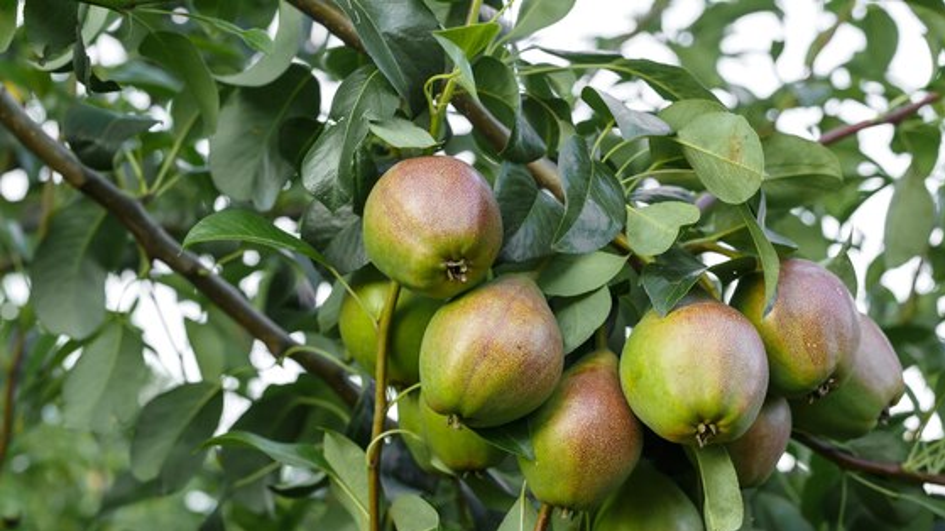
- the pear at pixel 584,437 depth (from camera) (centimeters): 96
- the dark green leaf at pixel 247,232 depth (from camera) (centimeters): 101
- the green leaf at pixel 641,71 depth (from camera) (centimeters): 107
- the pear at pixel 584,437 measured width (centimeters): 6
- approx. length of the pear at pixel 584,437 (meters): 0.08
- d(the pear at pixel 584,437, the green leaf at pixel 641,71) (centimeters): 22
